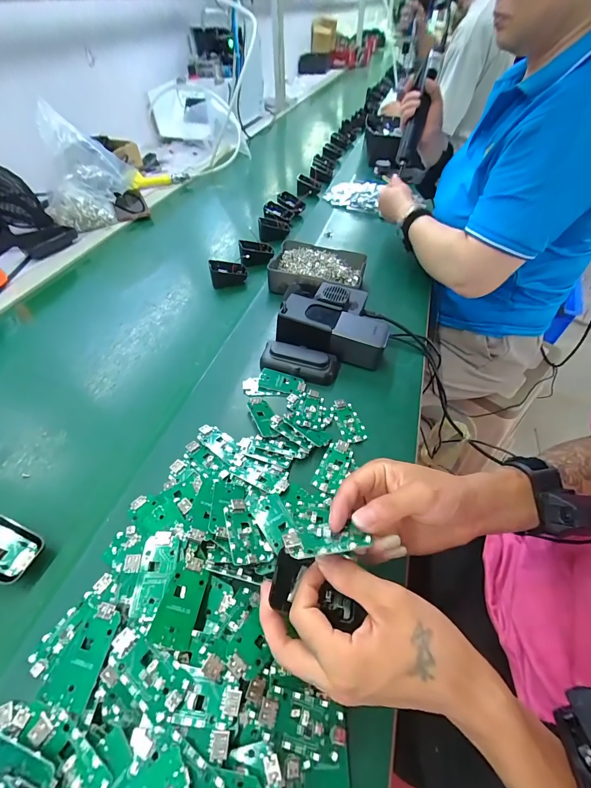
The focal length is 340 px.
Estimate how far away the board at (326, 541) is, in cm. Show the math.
Opposite edges: (282, 544), (371, 538)
Physical span: about 6.5 cm
Apparent span = sqrt((371 - 282)^2 + (544 - 538)^2) = 89 px
Depth = focal length * physical span / apparent span = 340 * 6.5 / 89 = 24.8 cm
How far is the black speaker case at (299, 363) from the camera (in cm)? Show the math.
Opposite edges: (262, 352), (337, 373)
Physical span: about 11.0 cm
Apparent span = sqrt((337 - 262)^2 + (373 - 352)^2) = 78 px
Depth = focal length * physical span / apparent span = 340 * 11.0 / 78 = 47.9 cm
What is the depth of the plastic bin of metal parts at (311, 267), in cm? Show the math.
Opposite edges: (267, 267), (365, 267)
Physical span: about 17.5 cm
Apparent span = 365 - 267 = 98 px
Depth = focal length * physical span / apparent span = 340 * 17.5 / 98 = 60.7 cm
